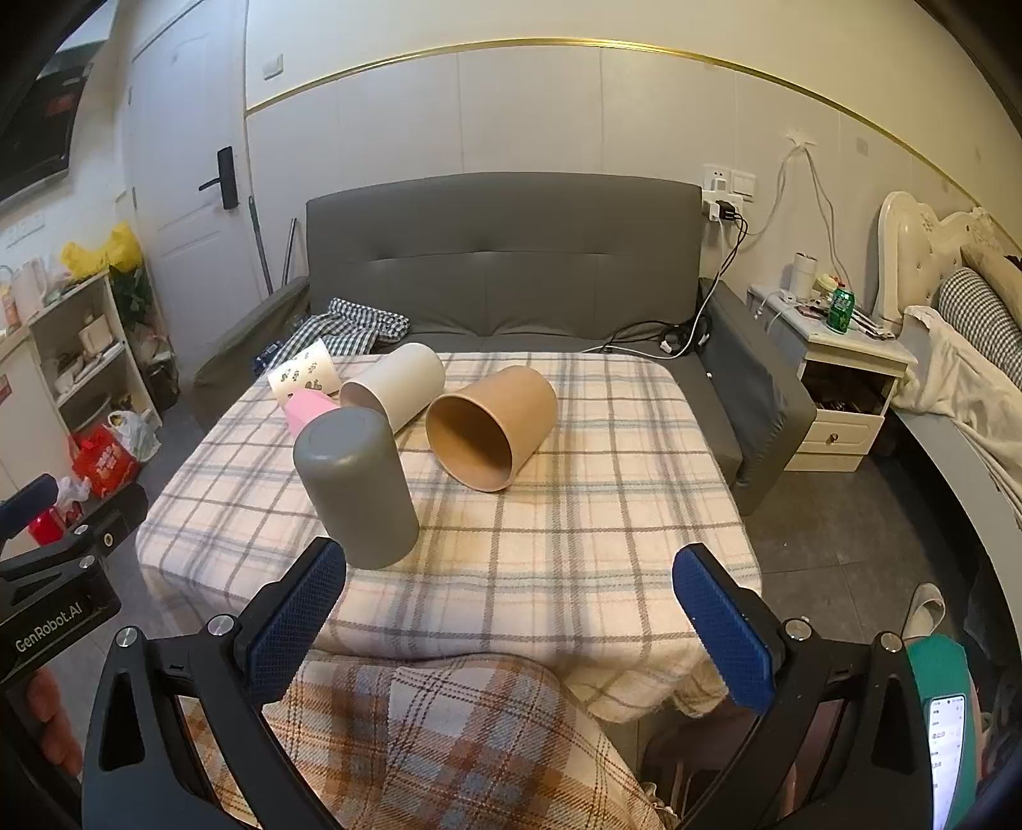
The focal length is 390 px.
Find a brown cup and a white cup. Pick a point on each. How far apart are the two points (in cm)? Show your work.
Brown cup: pixel (512, 401), depth ≈ 30.3 cm
White cup: pixel (402, 382), depth ≈ 36.9 cm
Gap across the image ≈ 10.9 cm
Depth gap = 36.9 - 30.3 = 6.6 cm
Total distance = √(gap across the image² + depth gap²) = √(10.9² + 6.6²) = 12.7 cm
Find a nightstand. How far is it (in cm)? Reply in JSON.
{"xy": [824, 361], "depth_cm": 75.2}
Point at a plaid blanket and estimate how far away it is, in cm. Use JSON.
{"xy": [551, 569], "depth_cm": 26.3}
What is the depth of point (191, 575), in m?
0.24
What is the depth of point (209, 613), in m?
0.26
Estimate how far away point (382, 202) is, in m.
0.94
